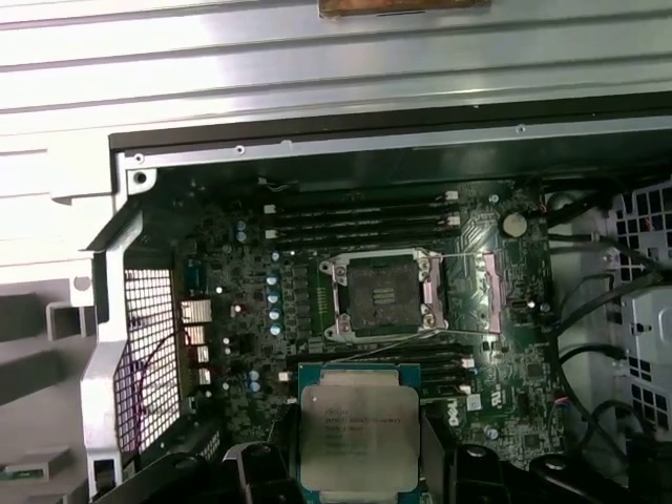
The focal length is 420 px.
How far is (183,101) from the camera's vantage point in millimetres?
375

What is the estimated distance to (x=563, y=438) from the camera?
0.346 meters

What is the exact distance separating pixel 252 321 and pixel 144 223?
5.92 inches

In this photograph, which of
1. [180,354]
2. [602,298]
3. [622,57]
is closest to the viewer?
[602,298]

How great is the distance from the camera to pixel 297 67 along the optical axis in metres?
0.376

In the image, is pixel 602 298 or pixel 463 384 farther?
pixel 463 384

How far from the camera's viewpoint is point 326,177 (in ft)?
1.062

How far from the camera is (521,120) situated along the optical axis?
20.1 cm

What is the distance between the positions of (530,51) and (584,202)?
14.5 cm

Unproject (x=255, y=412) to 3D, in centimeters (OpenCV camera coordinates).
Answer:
(-6.6, 13.0, 34.9)

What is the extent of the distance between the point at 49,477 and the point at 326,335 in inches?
10.02

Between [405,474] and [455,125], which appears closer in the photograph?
[405,474]

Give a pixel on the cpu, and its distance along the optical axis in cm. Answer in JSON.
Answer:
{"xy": [359, 429], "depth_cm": 15.0}

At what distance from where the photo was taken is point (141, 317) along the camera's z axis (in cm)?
26.3

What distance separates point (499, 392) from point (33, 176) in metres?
0.453

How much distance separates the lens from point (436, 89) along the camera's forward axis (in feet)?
1.229

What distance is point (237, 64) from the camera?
376 mm

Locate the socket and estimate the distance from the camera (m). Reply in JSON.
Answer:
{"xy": [381, 297], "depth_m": 0.348}

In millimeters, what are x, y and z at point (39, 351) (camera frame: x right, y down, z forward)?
(-261, 83, 364)
